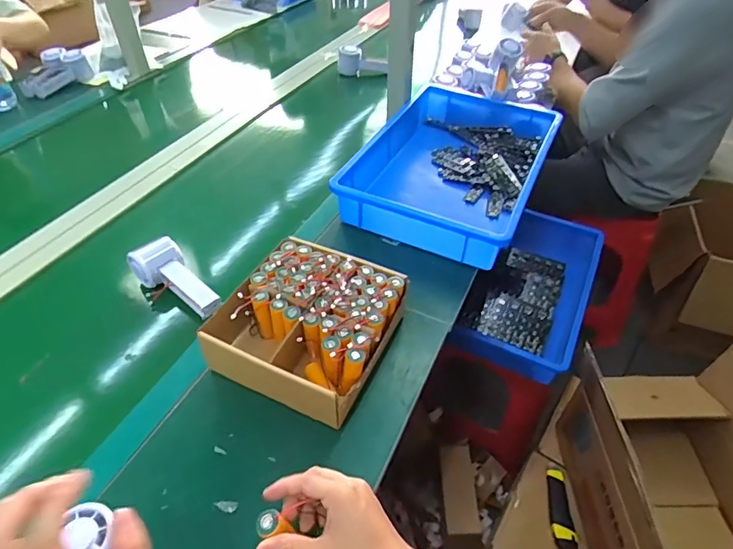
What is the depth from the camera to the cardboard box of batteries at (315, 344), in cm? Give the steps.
Opposite edges: (206, 320), (358, 396)
Physical span across the view ≈ 21.1 cm
Apparent span = √((358 − 206)² + (396 − 320)²) = 170 px
Focal length ≈ 470 px
Depth = focal length × physical span ÷ apparent span = 470 × 21.1 ÷ 170 = 58.3 cm
